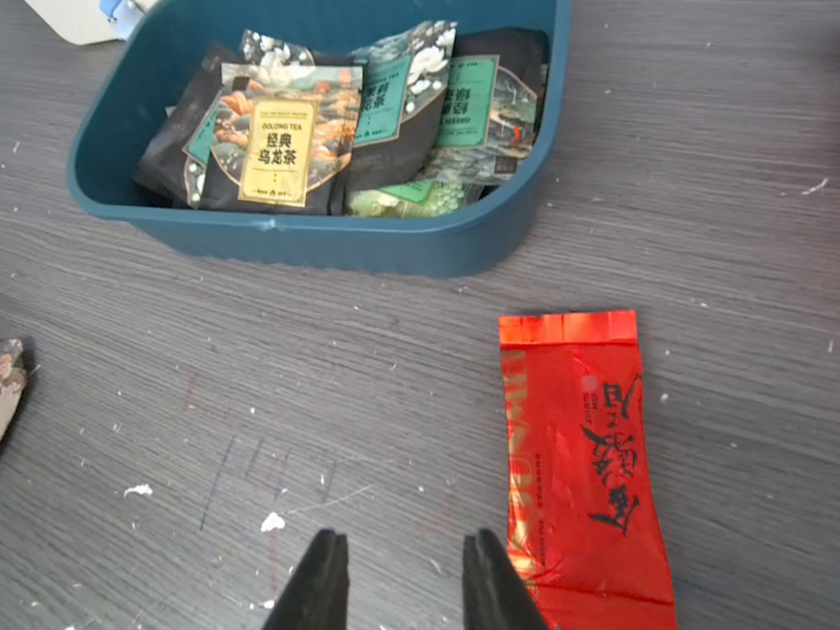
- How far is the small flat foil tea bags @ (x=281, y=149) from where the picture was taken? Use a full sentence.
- By my estimate, the small flat foil tea bags is 0.234 m from the camera.
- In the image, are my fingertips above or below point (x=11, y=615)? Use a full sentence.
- The fingertips appear above point (x=11, y=615) in the image.
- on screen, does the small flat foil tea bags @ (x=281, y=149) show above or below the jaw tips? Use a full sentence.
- The small flat foil tea bags @ (x=281, y=149) appears above the jaw tips in the picture.
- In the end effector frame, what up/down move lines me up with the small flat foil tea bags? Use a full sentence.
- To line the gripper up with the small flat foil tea bags in its own frame, it must move 0.038 m up.
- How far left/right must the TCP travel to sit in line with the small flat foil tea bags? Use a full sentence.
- The off-center distance of the small flat foil tea bags from the gripper centerline is 0.068 m left.
